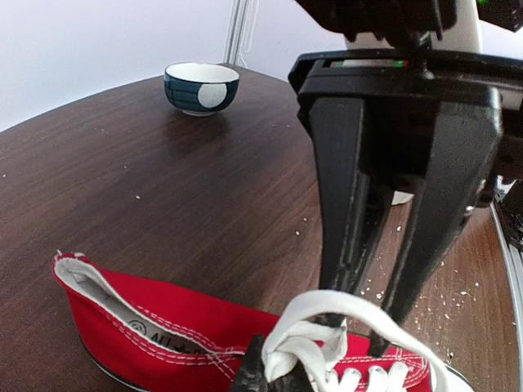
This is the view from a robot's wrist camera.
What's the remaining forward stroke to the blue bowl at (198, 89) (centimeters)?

I'd say 30.1 centimeters.

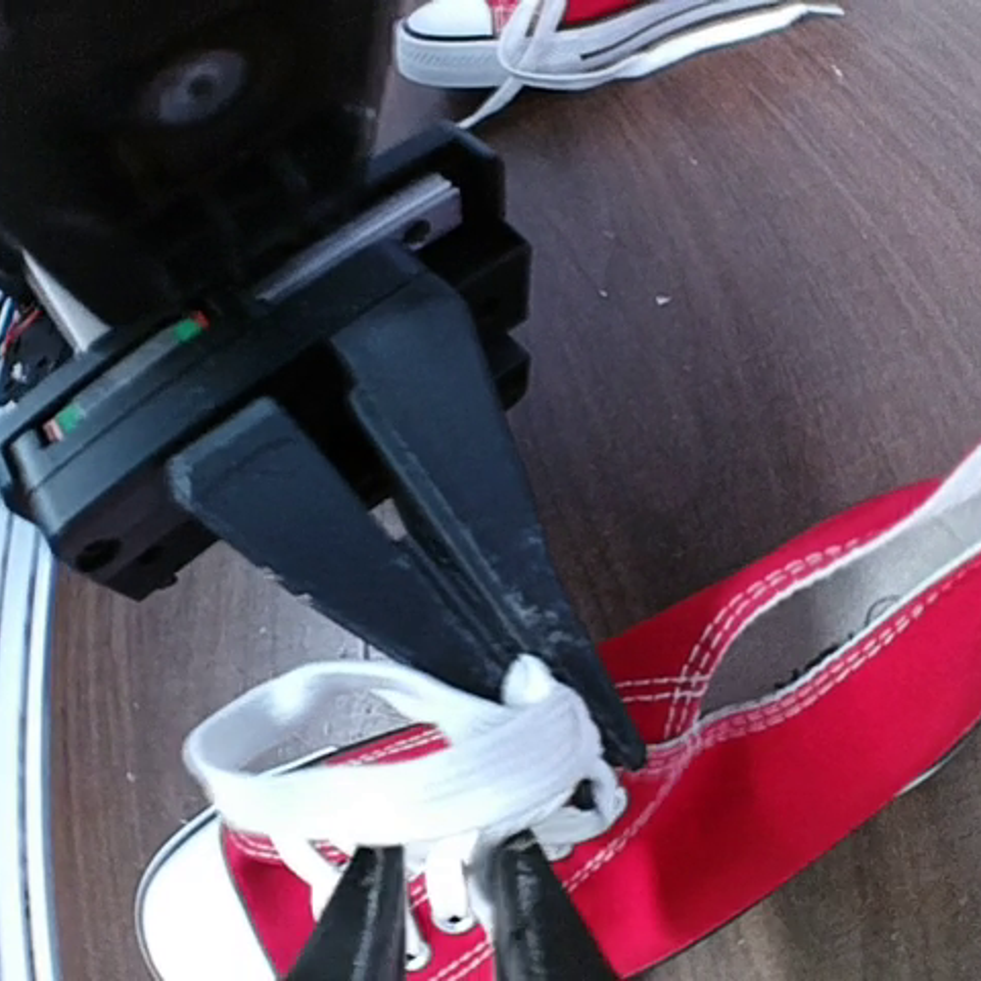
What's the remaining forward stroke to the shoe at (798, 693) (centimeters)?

I'd say 2.8 centimeters.

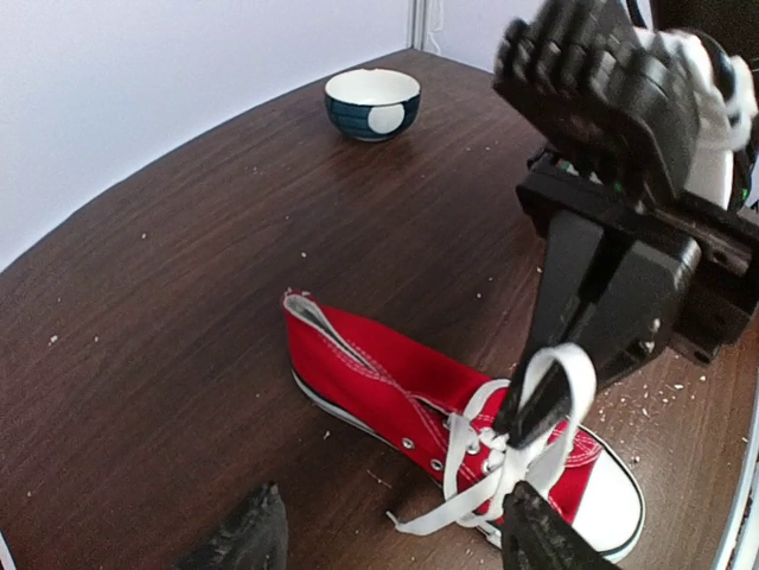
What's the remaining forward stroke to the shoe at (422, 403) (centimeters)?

I'd say 10.0 centimeters.

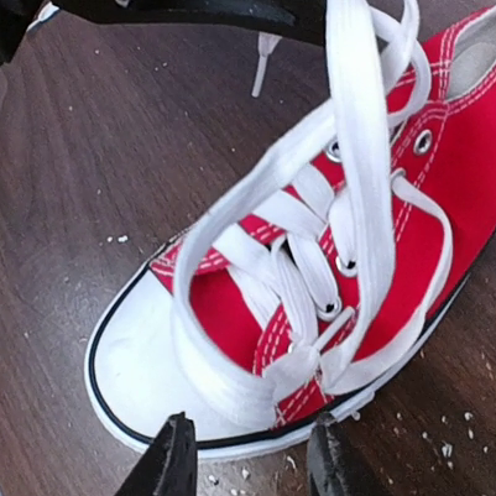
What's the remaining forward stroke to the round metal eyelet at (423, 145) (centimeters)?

I'd say 6.8 centimeters.

